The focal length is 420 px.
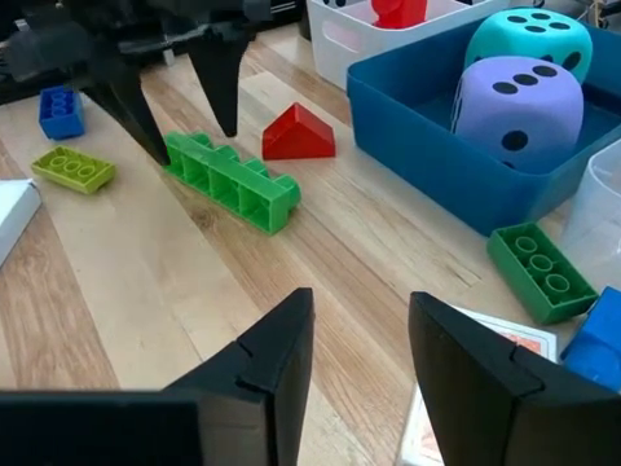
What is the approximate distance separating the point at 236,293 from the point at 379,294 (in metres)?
0.093

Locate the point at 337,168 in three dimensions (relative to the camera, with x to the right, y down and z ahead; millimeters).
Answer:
(23, -55, 363)

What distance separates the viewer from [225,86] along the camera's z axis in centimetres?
32.9

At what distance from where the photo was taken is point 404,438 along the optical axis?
20.8cm

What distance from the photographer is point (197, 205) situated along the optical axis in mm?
336

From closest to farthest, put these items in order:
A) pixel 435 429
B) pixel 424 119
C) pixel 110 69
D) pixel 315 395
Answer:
pixel 435 429
pixel 315 395
pixel 110 69
pixel 424 119

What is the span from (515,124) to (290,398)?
0.895 ft

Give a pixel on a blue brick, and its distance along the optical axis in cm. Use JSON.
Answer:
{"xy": [615, 339], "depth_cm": 20.8}

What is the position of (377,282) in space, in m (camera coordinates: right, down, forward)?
(0.044, 0.033, 0.278)

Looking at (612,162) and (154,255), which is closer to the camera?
(612,162)

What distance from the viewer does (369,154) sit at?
37.5 cm

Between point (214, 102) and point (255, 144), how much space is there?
62 millimetres

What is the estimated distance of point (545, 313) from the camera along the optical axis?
9.46 inches

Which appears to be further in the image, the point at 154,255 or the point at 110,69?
the point at 154,255

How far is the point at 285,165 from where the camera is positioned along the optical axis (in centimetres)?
36.9

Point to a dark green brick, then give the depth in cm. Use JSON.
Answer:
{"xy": [541, 271], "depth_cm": 25.0}

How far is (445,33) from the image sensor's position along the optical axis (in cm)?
39.2

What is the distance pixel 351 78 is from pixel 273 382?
313 mm

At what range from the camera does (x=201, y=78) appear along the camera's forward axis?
338 mm
